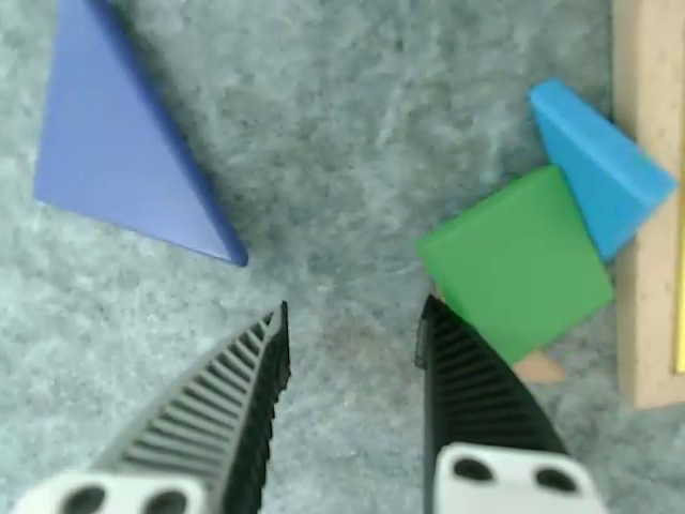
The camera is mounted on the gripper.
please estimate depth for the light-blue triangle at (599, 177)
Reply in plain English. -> The distance from the camera to the light-blue triangle at (599, 177) is 0.089 meters.
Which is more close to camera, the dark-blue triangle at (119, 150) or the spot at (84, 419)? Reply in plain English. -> Looking at the dark-blue triangle at (119, 150) and the spot at (84, 419), what sits nearer the lens is the dark-blue triangle at (119, 150).
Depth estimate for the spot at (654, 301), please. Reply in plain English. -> The range from the camera to the spot at (654, 301) is 0.108 meters.
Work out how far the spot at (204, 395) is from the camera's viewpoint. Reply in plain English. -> In this image, the depth of the spot at (204, 395) is roughly 0.089 meters.
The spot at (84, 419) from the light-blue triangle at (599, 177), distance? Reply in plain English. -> The direct distance between the spot at (84, 419) and the light-blue triangle at (599, 177) works out to 0.132 meters.
